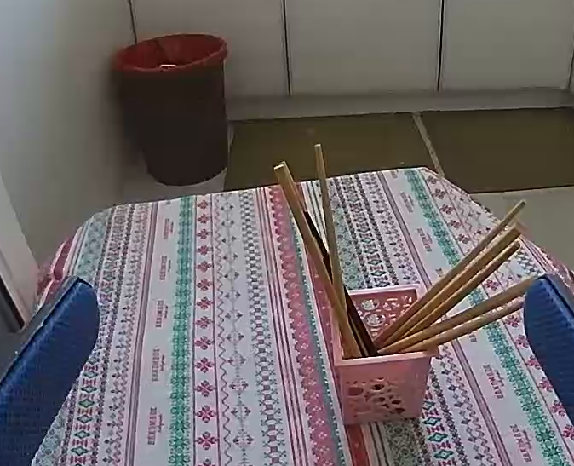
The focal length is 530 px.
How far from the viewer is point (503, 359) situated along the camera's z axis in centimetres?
47.2

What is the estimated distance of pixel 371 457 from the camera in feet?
1.351

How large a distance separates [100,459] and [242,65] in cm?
110.5

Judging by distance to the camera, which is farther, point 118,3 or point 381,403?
point 118,3

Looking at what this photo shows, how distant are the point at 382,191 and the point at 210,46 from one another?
700 mm

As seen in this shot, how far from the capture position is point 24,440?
0.270 feet

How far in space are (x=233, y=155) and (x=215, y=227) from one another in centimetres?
67.6

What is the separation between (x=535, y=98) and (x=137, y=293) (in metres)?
1.251

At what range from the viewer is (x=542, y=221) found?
1.015 meters

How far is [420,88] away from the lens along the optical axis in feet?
4.423

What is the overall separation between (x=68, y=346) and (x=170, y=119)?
1068 millimetres

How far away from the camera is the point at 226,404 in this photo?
467 mm

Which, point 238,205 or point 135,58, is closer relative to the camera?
point 238,205

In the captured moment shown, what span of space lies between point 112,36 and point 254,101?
0.435 meters

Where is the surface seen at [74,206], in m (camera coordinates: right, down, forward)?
(-0.405, -0.039, 0.946)

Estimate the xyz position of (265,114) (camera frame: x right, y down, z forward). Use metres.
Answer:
(-0.061, -0.324, 1.418)

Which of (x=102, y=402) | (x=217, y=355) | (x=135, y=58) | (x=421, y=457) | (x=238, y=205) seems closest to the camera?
(x=421, y=457)

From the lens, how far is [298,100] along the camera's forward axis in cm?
138.5

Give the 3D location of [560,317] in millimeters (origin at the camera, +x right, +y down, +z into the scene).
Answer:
(54, 19, 94)

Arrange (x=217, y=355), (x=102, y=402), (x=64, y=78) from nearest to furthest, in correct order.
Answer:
(x=102, y=402) < (x=217, y=355) < (x=64, y=78)

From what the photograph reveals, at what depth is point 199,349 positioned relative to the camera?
0.519 metres

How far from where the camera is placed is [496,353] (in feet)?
1.568

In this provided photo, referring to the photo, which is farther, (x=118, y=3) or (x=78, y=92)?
(x=118, y=3)
